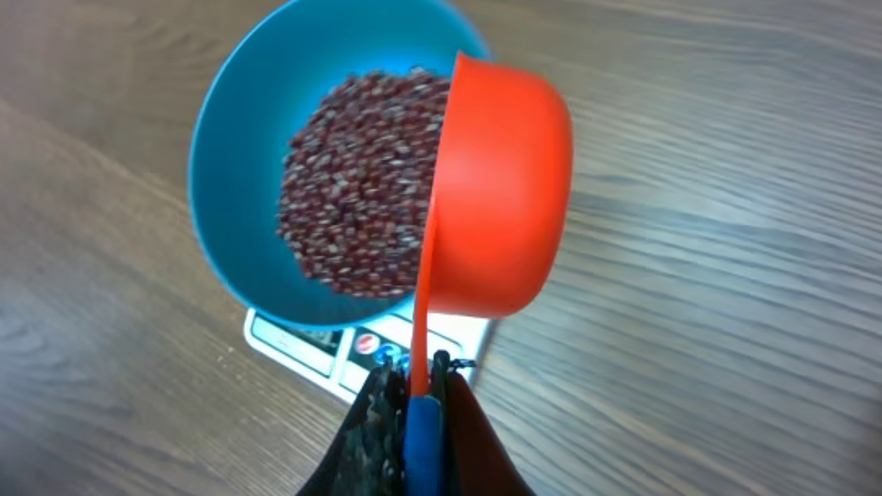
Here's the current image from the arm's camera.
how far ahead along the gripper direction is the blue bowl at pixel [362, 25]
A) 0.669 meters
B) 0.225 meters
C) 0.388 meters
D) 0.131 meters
B) 0.225 meters
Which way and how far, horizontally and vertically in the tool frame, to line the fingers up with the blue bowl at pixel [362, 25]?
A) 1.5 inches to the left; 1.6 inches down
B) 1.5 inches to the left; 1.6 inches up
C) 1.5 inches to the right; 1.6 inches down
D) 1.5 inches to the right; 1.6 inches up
B) 1.5 inches to the left; 1.6 inches up
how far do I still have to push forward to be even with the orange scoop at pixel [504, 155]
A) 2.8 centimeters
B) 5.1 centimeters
A) 2.8 centimeters
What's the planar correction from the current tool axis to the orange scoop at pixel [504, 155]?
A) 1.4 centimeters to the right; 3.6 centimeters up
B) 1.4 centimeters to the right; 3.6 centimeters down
A) 1.4 centimeters to the right; 3.6 centimeters up
